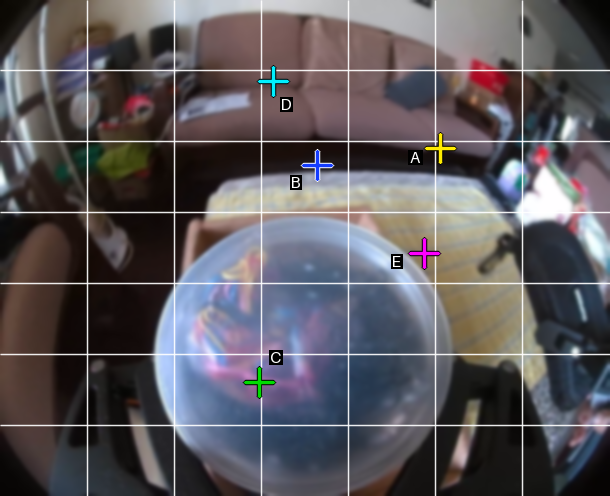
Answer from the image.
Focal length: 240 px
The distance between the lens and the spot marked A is 102.4 centimeters.
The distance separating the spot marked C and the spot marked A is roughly 134.3 centimeters.
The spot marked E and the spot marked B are 74.5 centimeters apart.
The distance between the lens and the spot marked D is 110.3 centimeters.
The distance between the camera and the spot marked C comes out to 5.1 centimeters.
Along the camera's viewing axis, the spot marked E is 38.1 centimeters out.
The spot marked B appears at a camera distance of 100.9 centimeters.
